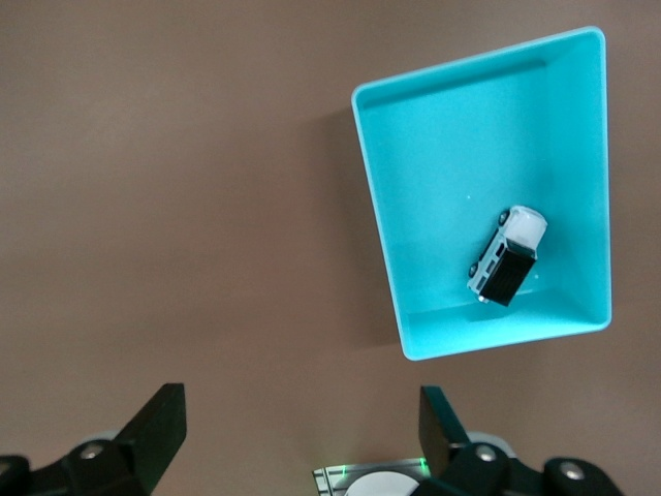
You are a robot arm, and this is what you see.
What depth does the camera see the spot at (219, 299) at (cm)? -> The spot at (219, 299) sits about 59.1 centimetres away.
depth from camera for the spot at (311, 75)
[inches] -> The camera is 19.2 inches from the spot at (311, 75).
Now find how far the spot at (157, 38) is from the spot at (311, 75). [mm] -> Roughly 194 millimetres in a straight line.
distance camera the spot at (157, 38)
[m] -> Maybe 0.485 metres.
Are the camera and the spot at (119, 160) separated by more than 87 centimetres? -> No.
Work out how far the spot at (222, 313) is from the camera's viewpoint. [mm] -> The depth is 599 millimetres.
